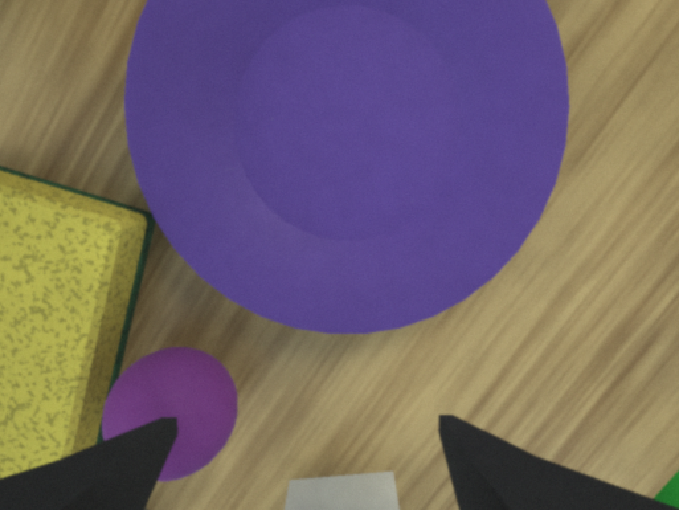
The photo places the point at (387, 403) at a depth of 6.6 in.
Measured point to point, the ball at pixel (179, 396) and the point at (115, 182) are 3.1 in apart.
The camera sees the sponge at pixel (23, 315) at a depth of 5.3 in.
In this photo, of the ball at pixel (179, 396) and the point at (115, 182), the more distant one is the point at (115, 182).
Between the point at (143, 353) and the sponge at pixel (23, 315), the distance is 1.7 in.
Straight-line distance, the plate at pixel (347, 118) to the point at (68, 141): 3.9 in.
